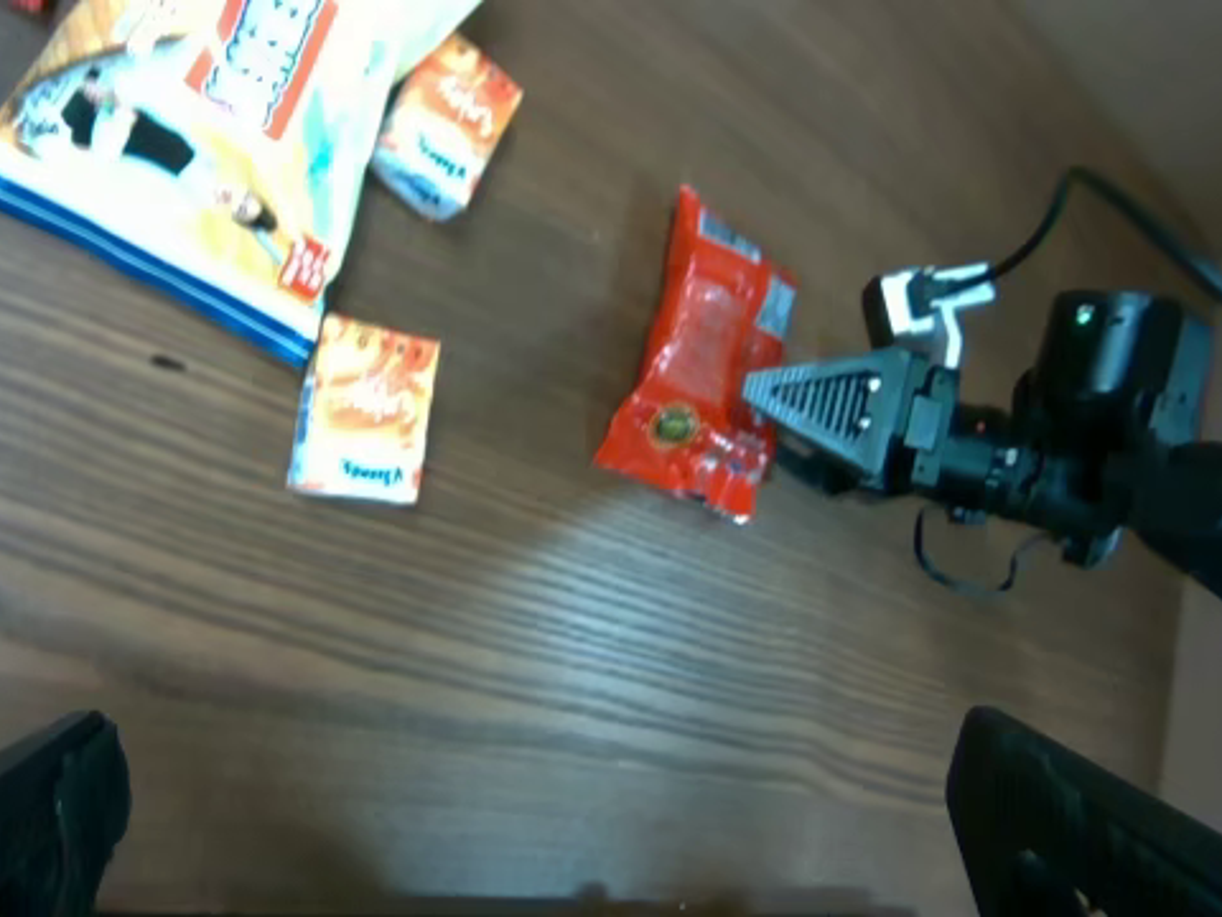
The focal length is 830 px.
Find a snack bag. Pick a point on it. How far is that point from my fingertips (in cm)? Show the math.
Where the fingertips would meet: at (528, 752), depth ≈ 9.5 cm
Snack bag: at (686, 441), depth ≈ 45.6 cm
Forward = object depth - fingertip depth = 45.6 - 9.5 = 36.1 cm
Right of the fingertips ≈ 8.3 cm
Down from the fingertips ≈ -4.4 cm
Total distance = √(forward² + right² + down²) = √(36.1² + 8.3² + (-4.4)²) = 37.3 cm
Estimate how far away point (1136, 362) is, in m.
0.390
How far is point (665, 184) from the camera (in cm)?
47.6
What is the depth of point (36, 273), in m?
0.308
